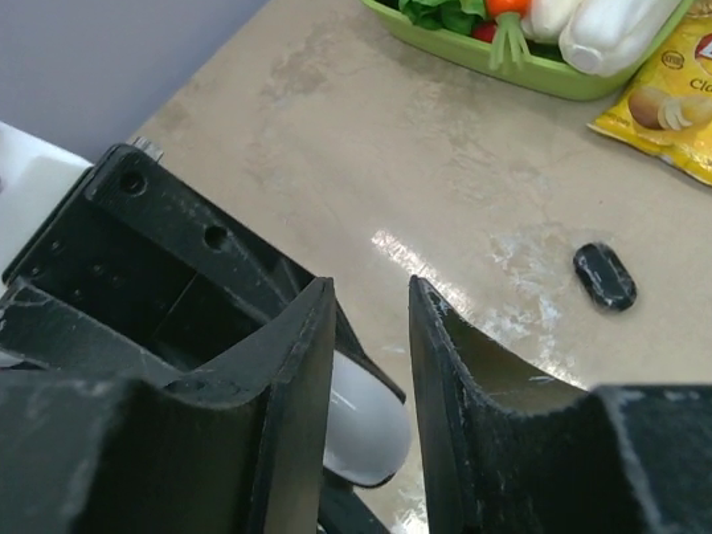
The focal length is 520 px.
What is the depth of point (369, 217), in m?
0.567
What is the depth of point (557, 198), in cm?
52.2
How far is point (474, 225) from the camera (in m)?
0.533
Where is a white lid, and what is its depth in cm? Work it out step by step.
Pixel: (367, 418)
Endpoints: (364, 488), (374, 374)
Apparent size = sqrt((374 - 364)^2 + (488 - 374)^2) = 114 px
Real size: about 3.2 cm
Distance from the camera = focal length * real size / apparent size = 520 * 3.2 / 114 = 14.6 cm
